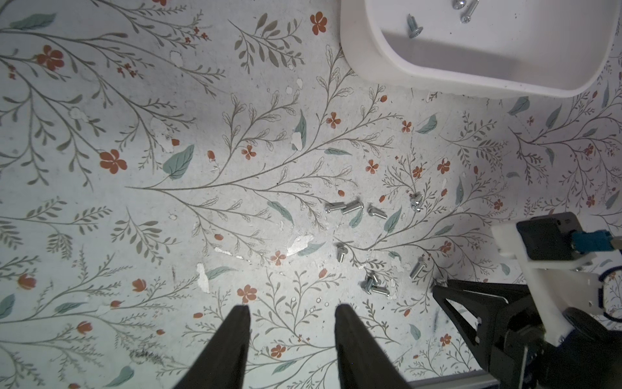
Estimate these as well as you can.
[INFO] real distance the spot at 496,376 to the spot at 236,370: 263 mm
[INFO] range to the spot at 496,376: 205 mm
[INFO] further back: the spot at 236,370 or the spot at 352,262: The spot at 352,262
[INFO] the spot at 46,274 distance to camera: 178 mm
